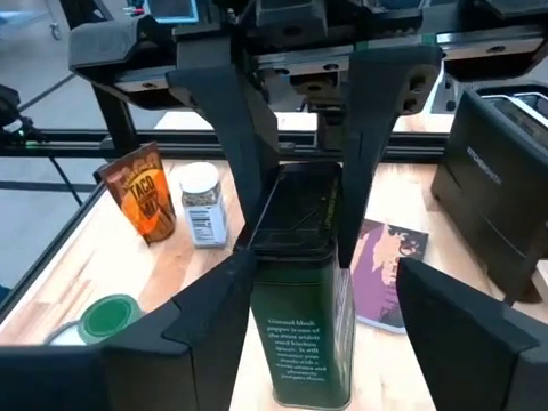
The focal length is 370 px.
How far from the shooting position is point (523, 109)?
1.353ft

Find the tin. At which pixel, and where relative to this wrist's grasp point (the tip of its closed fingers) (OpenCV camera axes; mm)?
[304, 299], offset (-7, 9, 1)

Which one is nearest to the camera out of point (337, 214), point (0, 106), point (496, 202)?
point (337, 214)

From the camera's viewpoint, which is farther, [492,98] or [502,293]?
[492,98]

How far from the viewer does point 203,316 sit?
0.07 m

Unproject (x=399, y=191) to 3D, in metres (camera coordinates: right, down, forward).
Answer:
(0.190, -0.022, 0.551)

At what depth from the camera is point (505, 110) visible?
41.2cm

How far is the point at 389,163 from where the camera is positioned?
60.6 cm

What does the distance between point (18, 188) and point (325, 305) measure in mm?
2367

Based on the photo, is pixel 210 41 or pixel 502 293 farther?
pixel 502 293

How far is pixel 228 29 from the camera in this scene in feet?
0.44

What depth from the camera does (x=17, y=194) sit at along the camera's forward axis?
1.99 m

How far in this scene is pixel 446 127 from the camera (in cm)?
67.5

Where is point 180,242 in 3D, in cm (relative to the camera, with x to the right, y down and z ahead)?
(-12.3, 4.9, 49.7)

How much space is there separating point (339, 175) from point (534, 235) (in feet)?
1.01

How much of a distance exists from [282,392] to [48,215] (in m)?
2.01

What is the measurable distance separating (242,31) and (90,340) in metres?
0.24

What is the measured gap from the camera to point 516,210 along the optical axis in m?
0.36
